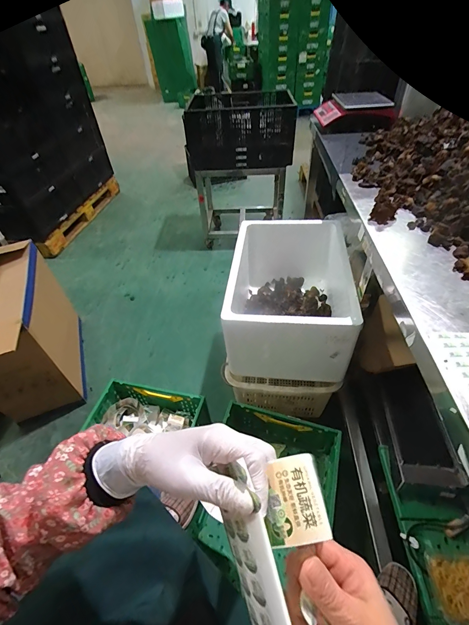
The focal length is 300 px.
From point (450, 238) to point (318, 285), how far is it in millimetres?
677

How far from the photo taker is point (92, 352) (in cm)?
154.6

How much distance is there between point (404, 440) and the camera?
84.8 cm

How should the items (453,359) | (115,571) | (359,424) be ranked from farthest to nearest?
(359,424), (453,359), (115,571)

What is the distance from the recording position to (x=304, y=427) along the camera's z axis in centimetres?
104.1

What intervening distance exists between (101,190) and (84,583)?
105.30 inches

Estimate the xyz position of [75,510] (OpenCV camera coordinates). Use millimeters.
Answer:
(-138, 173, 261)

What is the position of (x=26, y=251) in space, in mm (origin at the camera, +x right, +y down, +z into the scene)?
(-897, -262, 1294)

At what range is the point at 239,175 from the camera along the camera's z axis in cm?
250.8

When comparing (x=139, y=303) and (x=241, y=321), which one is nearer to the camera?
(x=241, y=321)

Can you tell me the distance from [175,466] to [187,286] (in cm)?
163.7

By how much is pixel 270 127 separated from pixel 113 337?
1.362m

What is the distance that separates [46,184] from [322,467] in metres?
2.449

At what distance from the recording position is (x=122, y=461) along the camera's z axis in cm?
27.2

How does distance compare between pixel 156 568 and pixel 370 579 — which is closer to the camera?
pixel 370 579

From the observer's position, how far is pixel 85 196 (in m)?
2.480

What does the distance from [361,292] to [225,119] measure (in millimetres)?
1162

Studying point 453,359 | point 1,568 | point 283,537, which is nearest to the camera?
point 283,537

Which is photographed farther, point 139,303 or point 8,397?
point 139,303

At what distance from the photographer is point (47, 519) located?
25.5 centimetres

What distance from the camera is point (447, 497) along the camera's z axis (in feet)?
2.619

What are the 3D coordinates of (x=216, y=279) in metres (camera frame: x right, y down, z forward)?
(-0.110, -0.206, 1.863)

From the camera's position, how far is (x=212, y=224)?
7.041ft
